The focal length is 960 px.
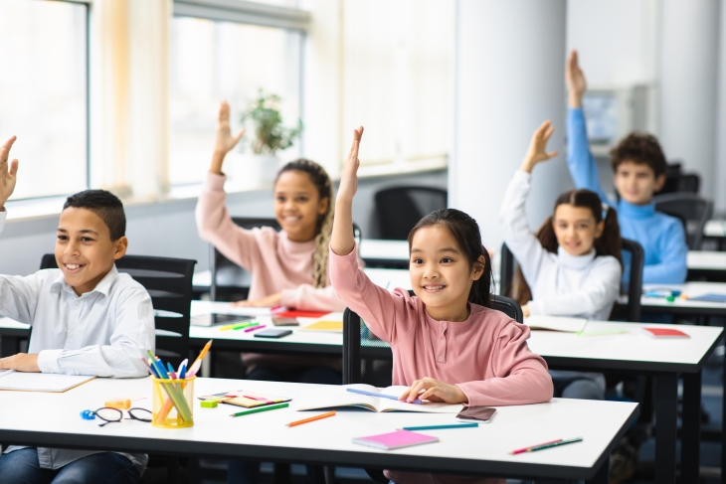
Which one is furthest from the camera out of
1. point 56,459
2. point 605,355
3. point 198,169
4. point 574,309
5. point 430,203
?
point 430,203

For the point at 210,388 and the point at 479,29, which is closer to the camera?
the point at 210,388

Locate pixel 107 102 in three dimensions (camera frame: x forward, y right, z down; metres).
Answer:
(4.37, -1.16, -0.63)

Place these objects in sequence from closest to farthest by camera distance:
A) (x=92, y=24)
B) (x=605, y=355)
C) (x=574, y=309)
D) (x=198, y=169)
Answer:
(x=605, y=355) → (x=574, y=309) → (x=92, y=24) → (x=198, y=169)

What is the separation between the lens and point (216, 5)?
546 cm

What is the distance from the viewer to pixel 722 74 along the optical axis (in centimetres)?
1005

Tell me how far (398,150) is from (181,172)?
261 cm

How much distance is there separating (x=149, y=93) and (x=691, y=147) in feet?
21.0

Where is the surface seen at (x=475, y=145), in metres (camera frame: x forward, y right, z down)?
(5.10, 0.60, -0.51)

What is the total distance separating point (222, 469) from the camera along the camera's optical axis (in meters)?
3.93

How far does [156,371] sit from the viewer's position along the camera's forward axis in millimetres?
2047

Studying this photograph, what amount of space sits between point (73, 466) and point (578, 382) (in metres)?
1.73

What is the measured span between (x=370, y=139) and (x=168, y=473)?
4.80m

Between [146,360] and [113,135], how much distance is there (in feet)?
7.55

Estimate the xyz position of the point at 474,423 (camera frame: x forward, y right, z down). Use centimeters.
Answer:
(208, 24, 39)

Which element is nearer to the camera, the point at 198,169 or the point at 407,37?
the point at 198,169

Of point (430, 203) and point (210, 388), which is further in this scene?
point (430, 203)

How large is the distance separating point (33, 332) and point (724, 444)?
8.66 feet

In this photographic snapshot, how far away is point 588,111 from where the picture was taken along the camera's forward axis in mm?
9703

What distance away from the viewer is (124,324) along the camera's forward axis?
262 cm

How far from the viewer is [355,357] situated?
102 inches

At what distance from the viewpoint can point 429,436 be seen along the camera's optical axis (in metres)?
1.97

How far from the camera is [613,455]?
3797mm
